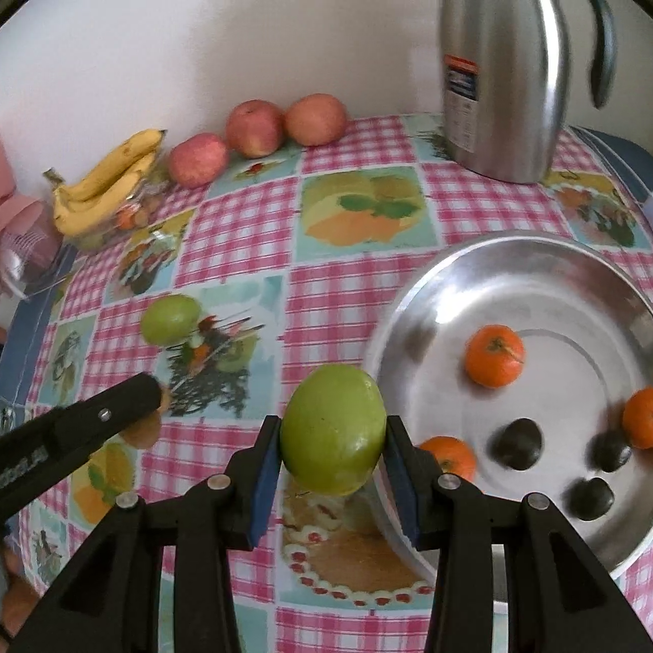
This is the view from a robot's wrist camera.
1. The green apple at (333,429): how wide?
1) 3.7 centimeters 2) 7.1 centimeters 3) 13.8 centimeters
1)
2. Report the depth value at the brown fruit at (145,429).
1) 6.9 centimeters 2) 12.0 centimeters
2)
